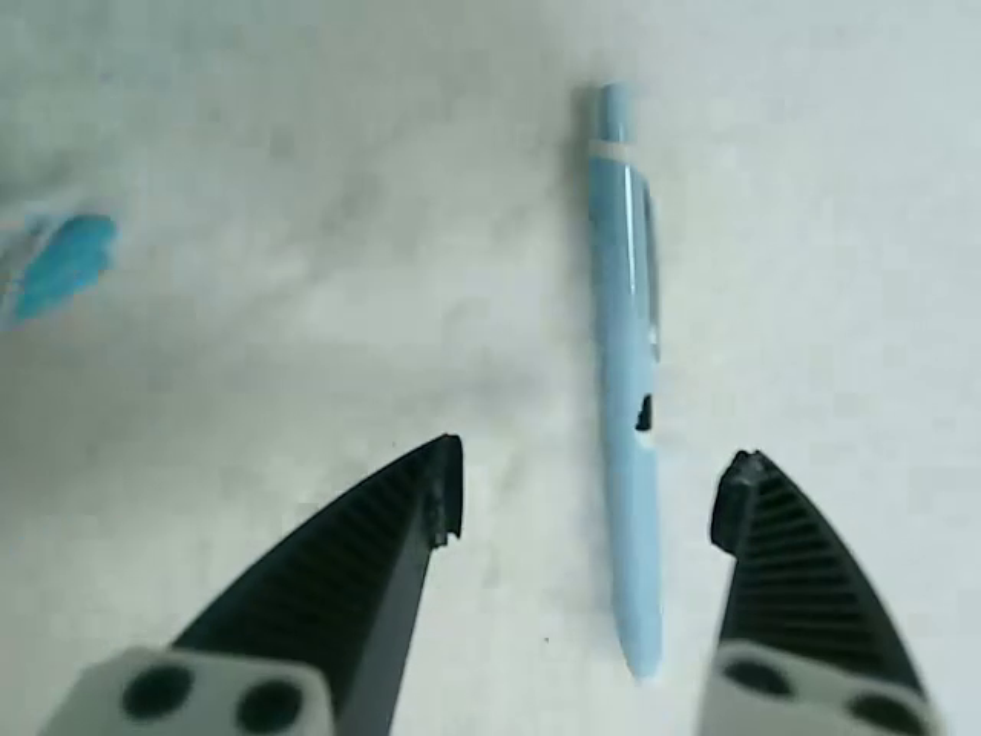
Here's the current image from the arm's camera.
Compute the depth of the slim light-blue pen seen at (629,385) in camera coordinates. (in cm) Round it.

16 centimetres

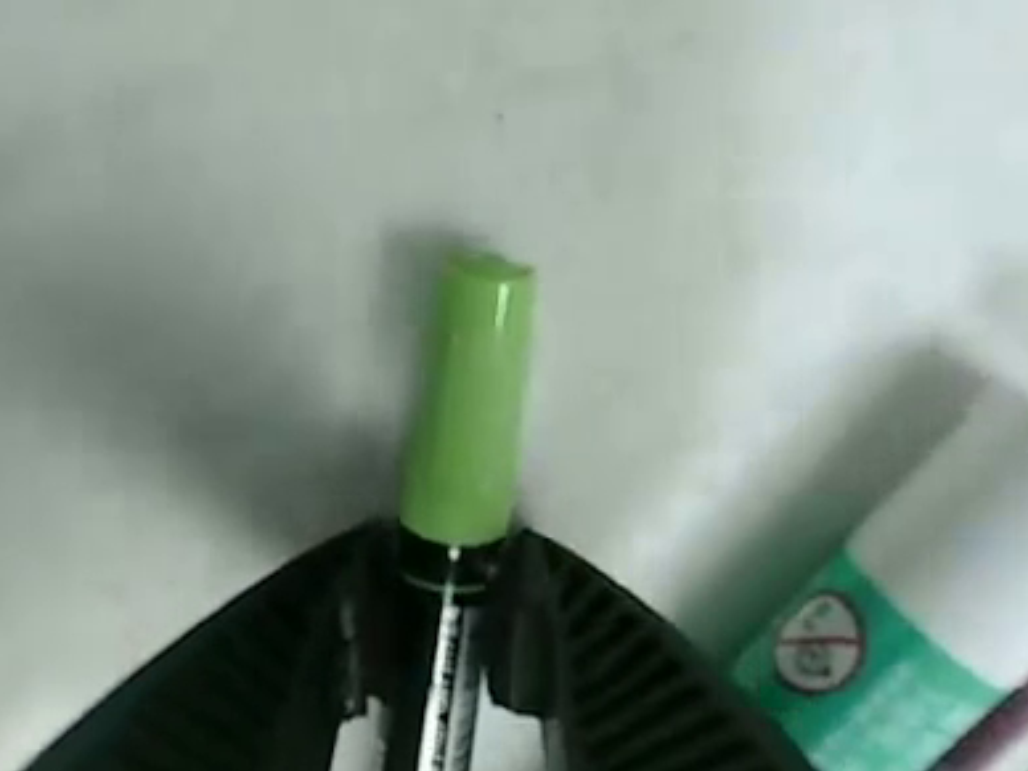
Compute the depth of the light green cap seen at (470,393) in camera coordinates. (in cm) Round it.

12 centimetres

